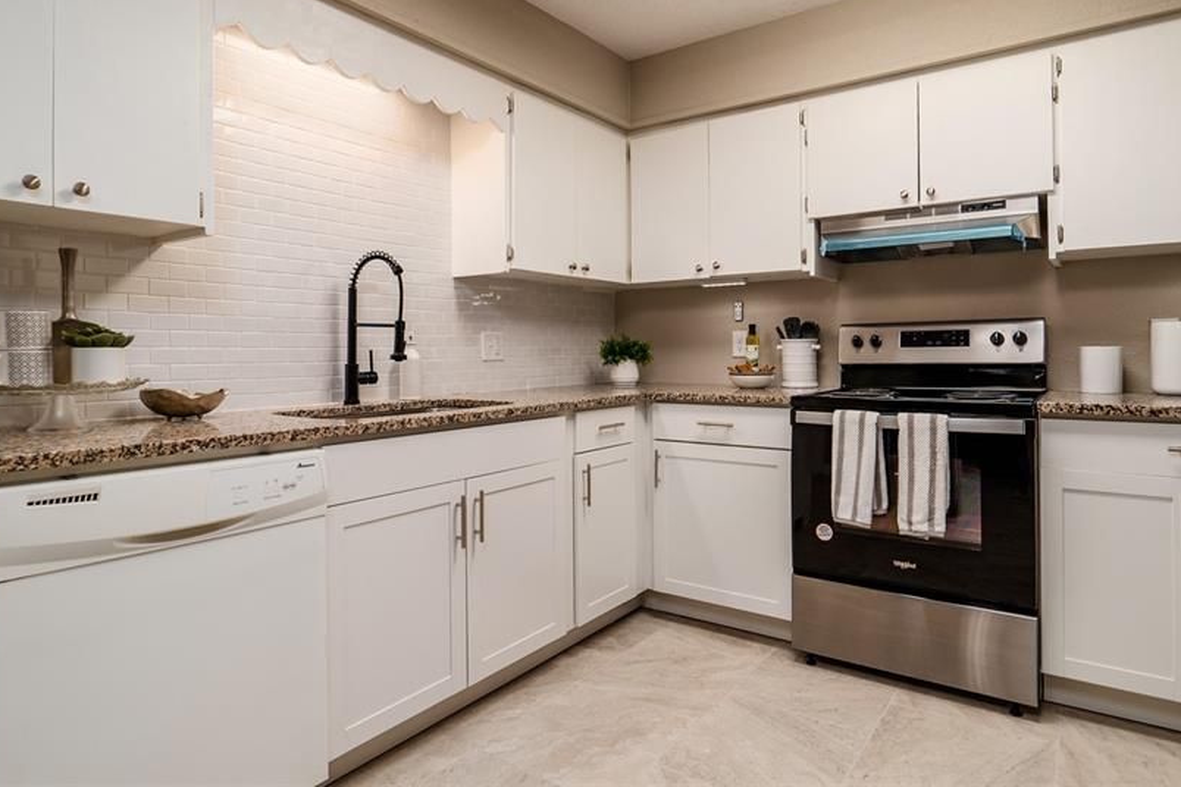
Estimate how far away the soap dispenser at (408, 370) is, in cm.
266.8
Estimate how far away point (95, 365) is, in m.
1.657
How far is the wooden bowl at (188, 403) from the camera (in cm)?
183.1
